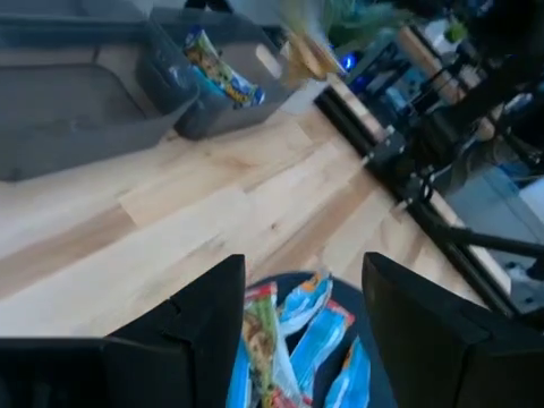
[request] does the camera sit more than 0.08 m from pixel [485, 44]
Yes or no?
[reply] Yes
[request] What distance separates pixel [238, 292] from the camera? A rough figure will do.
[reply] About 0.09 m
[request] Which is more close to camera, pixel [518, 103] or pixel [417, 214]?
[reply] Pixel [417, 214]
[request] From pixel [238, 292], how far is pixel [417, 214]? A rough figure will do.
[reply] About 0.66 m
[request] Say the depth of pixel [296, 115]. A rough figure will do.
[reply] About 0.64 m
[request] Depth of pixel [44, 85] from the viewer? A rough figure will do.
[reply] About 0.36 m
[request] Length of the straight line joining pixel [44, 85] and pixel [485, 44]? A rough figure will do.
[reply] About 0.38 m
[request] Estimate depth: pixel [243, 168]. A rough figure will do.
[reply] About 0.48 m
